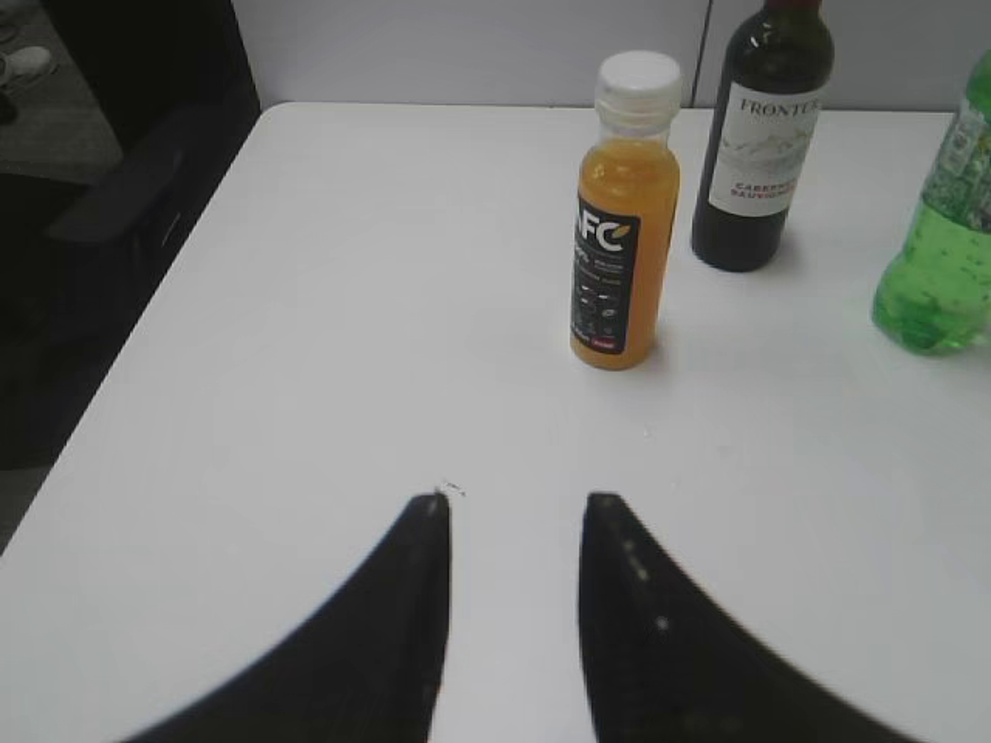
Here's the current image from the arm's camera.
I need the offset from my fingertips to the orange bottle located at 626,217 along my own left/right, up/down and forward/back axes. (Unit: centimeters) Return JSON. Count right and down and forward as positive. -> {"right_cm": 5.9, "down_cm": -0.1, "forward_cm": 28.2}
How far left or right should I steer the arm to line up with the wine bottle located at 761,133 (centimeters)? Return JSON. Count right as positive. -> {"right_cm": 15.0}
Say whether the sprite located at 940,232 is less than 20 cm from the pincer tips. Return JSON. -> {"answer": false}
I need the approach-axis distance from the fingertips to the wine bottle located at 761,133. (Unit: centimeters) Return JSON. -> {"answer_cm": 36.9}
